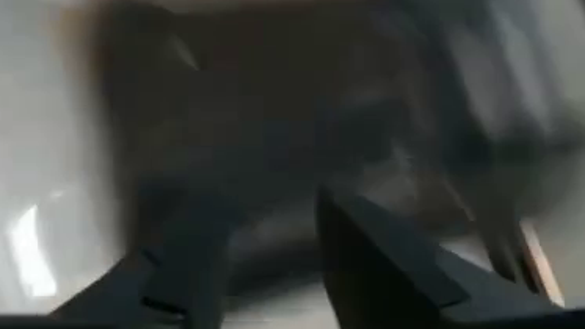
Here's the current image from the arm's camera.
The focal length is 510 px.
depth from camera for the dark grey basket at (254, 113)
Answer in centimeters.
32.4 centimeters

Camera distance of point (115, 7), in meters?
0.306 meters

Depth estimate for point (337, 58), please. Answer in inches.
13.5 inches

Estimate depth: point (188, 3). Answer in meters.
0.318 meters

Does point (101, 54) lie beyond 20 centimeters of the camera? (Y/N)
Y

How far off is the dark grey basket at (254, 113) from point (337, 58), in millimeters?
69 millimeters

